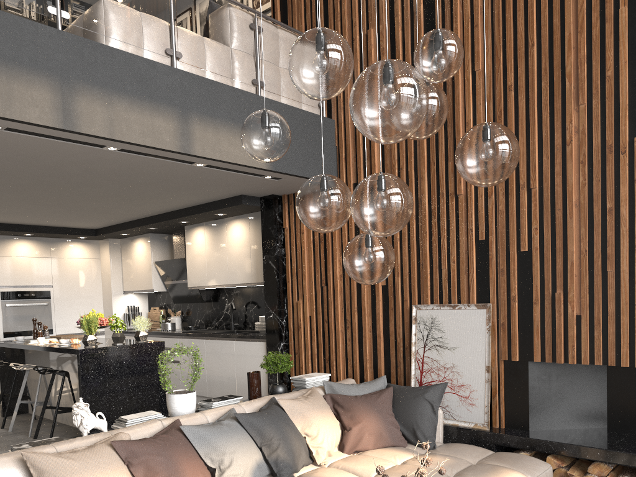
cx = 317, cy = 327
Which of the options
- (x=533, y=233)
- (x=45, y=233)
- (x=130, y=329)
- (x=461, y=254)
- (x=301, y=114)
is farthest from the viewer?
(x=130, y=329)

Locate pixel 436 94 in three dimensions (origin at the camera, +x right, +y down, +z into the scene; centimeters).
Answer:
(48, -93, 217)

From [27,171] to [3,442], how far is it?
269 centimetres

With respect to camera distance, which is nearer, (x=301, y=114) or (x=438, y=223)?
(x=438, y=223)

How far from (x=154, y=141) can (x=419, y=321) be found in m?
2.55

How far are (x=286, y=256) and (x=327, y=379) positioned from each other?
1570 millimetres

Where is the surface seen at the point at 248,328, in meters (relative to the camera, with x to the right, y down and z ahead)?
(-0.91, 0.02, 7.08)

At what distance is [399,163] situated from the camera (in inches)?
189

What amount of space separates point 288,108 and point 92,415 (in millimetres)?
3050

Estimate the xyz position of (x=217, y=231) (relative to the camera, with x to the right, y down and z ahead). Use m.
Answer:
(-1.24, -1.18, 6.70)

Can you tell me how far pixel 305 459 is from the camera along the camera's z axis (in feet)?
12.2

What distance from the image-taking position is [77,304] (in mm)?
8163

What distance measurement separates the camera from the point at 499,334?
14.1 feet

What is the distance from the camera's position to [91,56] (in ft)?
11.4

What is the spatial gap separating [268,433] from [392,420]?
3.57ft

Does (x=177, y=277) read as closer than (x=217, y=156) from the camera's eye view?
No

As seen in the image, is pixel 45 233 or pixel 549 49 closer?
pixel 549 49

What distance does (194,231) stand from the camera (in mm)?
7032

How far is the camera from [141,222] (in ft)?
23.0

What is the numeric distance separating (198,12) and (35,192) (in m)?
2.35

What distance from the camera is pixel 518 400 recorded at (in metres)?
4.25

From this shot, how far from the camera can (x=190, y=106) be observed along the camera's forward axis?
403 centimetres

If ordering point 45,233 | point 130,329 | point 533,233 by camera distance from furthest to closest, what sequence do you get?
point 130,329
point 45,233
point 533,233
